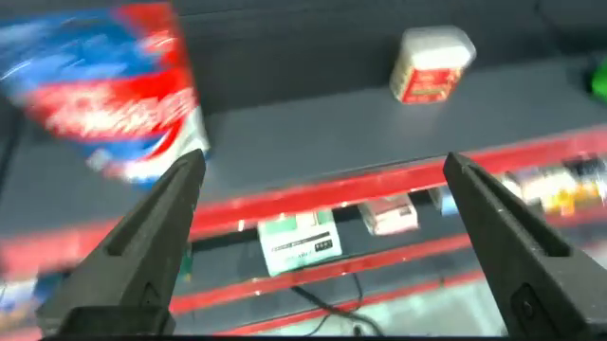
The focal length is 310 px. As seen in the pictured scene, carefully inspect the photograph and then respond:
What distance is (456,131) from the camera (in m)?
0.41

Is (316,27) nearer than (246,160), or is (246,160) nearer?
(246,160)

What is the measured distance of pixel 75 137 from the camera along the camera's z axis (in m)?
0.32

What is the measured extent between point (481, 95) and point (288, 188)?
0.32 m

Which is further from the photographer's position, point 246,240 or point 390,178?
point 246,240

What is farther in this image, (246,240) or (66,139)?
(246,240)

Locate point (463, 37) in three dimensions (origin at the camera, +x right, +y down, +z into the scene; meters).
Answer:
(0.208, -0.178, 0.397)

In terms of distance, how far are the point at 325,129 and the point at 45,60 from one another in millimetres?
294

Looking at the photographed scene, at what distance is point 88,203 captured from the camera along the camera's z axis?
0.36 metres

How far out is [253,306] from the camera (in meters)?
1.02

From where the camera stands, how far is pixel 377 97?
1.475ft

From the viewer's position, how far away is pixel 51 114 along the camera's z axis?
29.4cm

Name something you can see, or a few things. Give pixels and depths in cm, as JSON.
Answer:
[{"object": "pouch", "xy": [113, 104], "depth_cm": 28.8}, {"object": "small cotton swab box", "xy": [432, 64], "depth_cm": 38.6}]

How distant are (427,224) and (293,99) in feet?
1.71

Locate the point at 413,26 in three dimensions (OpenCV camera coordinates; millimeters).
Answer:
(194, -260, 536)

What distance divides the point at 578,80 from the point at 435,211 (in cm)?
41.5

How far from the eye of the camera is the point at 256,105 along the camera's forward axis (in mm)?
444

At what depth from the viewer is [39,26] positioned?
0.24 meters
